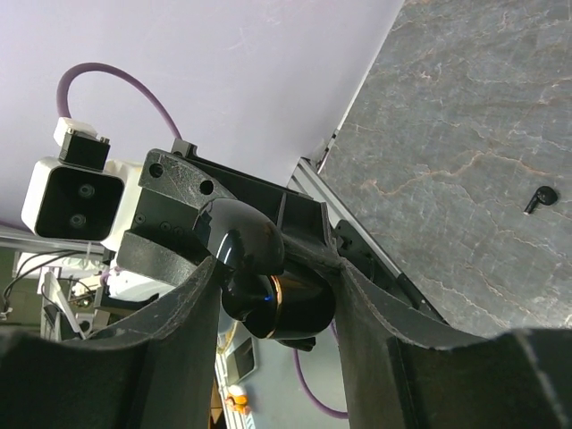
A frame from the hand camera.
From the camera, how far is the black earbud at (545, 196) (cm)?
Around 32.1cm.
Do I correct left or right to get aligned with the black earbud at (545, 196)?
Right.
